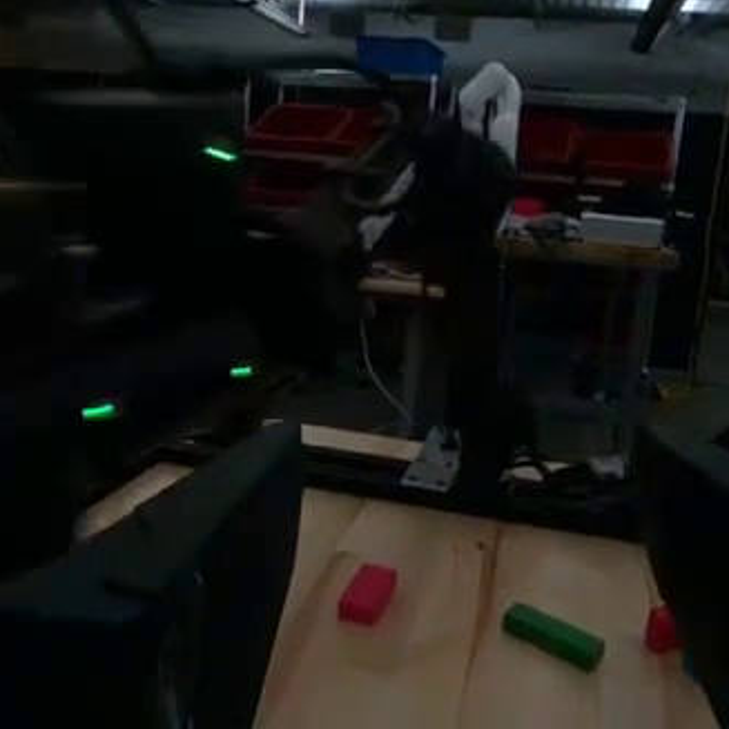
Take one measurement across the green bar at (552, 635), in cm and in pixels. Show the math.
Physical size ≈ 7.5 cm
Endpoints: (507, 613), (599, 658)
Apparent size = sqrt((599 - 507)^2 + (658 - 613)^2) = 102 px
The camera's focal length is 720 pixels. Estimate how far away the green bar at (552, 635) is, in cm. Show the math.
Distance = focal length * physical size / apparent size = 720 * 7.5 / 102 = 52.9 cm
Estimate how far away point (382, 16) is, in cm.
483.2
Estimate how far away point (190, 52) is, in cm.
482.6
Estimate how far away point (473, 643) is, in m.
0.543
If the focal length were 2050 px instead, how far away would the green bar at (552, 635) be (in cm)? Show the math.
Distance = focal length * physical size / apparent size = 2050 * 7.5 / 102 = 150.7 cm
